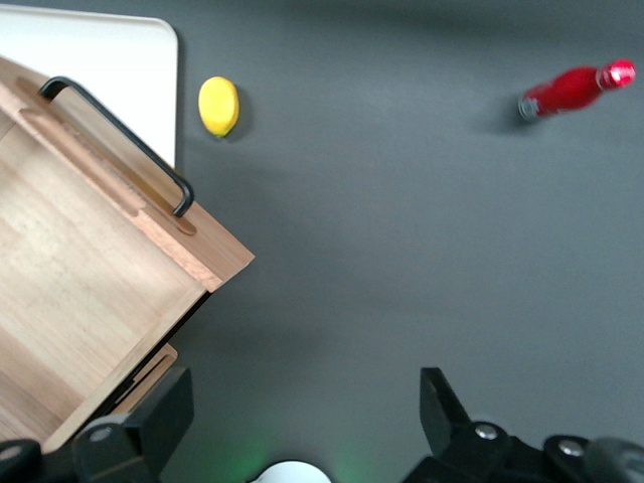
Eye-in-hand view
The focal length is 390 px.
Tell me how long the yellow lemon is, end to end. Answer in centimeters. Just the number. 8.4
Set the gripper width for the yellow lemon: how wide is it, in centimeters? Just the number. 5.7
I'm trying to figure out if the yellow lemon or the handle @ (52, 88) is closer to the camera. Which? handle
